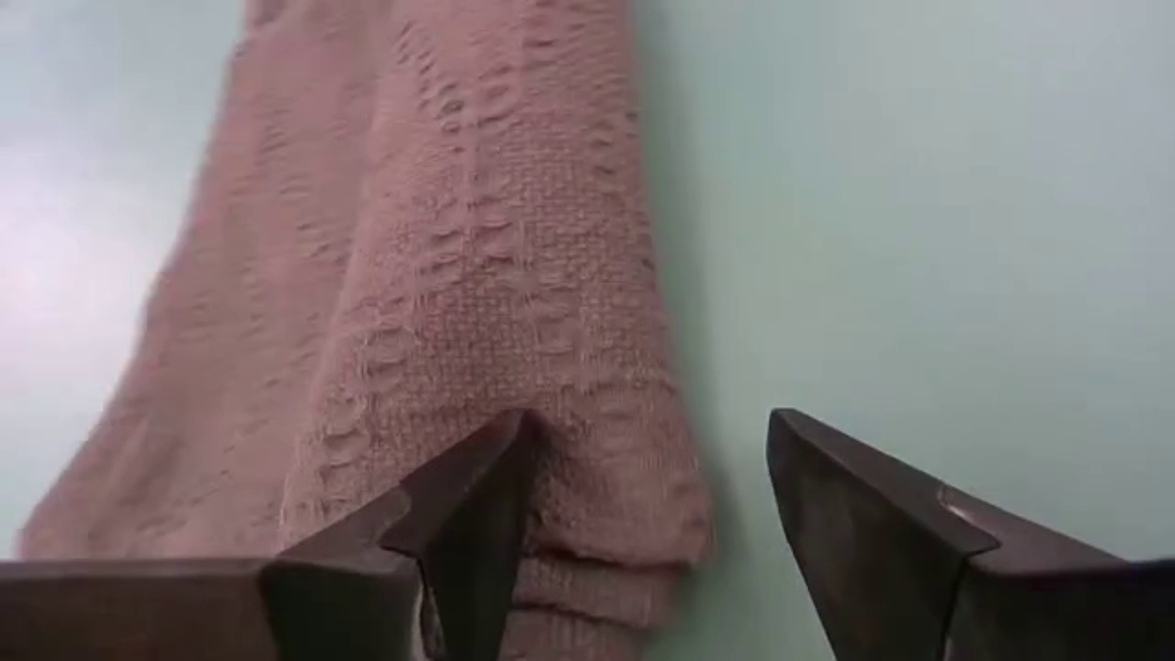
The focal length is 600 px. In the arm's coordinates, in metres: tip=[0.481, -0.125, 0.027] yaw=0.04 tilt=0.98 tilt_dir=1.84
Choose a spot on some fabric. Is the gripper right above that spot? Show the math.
Fabric: at (406, 287)
Spot straight below the gripper: (648, 442)
Gap right in the image: about -0.042 m
Gap up in the image: about 0.029 m
Image right, in the arm's axes = (cos(yaw), sin(yaw)) = (cos(0.04), sin(0.04)) = (0.999, 0.040)
Image up, in the arm's axes = (-sin(yaw), cos(yaw)) = (-0.040, 0.999)
Move = gap right * image right + gap up * image up = -0.042 * (0.999, 0.040) + 0.029 * (-0.040, 0.999) = (-0.043, 0.027) m
Goal = tip + move = (0.481, -0.125) + (-0.043, 0.027) = (0.438, -0.098) m
Length of the move = sqrt((-0.043)^2 + 0.027^2) = 0.051 m
Lined up (within 0.02 m)? 0.051 >= 0.02, so no
